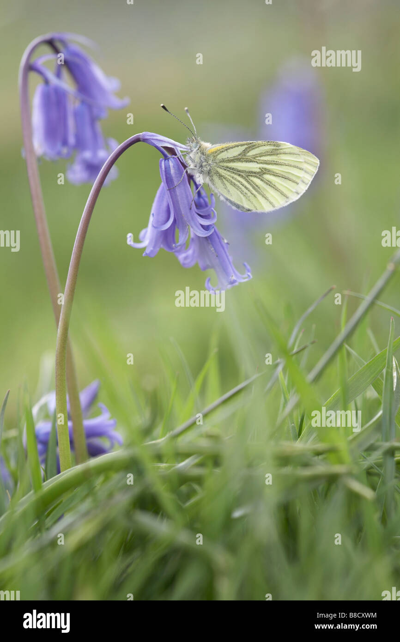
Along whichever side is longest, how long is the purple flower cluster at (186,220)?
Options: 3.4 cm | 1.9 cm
3.4 cm
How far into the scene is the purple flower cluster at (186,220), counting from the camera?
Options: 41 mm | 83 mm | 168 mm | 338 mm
168 mm
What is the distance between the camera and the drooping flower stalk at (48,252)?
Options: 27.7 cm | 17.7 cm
17.7 cm
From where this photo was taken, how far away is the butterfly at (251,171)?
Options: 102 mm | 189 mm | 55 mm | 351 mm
189 mm
